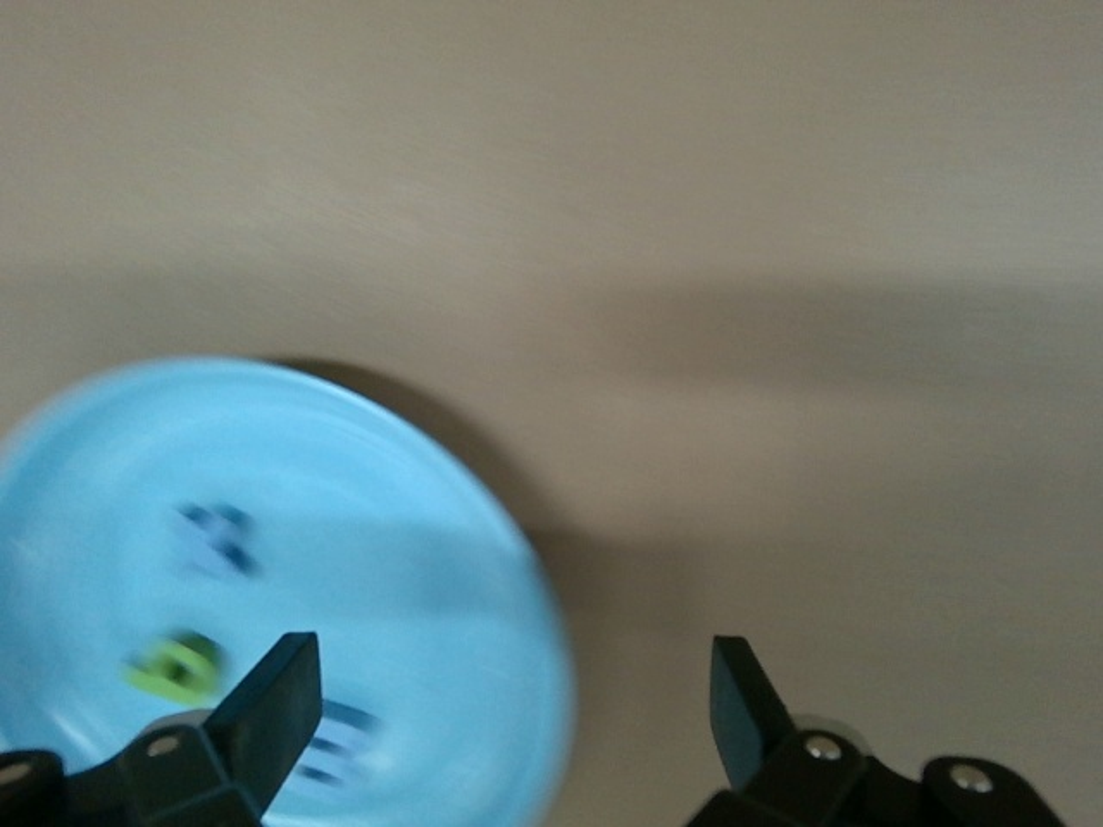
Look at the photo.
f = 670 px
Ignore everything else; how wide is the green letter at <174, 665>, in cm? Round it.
3 cm
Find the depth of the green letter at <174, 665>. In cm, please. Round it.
23 cm
